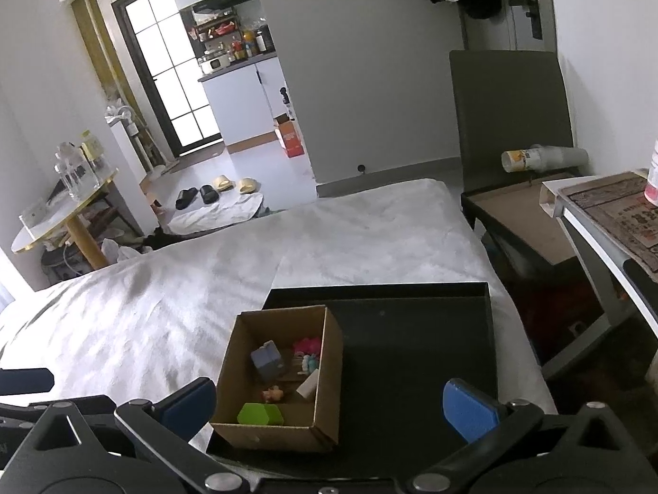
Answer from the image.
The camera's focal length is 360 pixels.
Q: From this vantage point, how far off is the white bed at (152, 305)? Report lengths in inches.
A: That's 30.0 inches.
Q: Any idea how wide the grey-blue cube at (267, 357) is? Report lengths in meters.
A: Something like 0.041 meters.
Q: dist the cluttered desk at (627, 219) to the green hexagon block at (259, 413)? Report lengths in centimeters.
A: Somewhere around 50.9 centimeters.
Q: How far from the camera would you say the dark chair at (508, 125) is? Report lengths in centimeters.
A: Somewhere near 75.3 centimeters.
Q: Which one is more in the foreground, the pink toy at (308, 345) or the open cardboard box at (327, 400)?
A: That's the open cardboard box.
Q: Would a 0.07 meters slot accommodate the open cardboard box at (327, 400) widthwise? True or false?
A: false
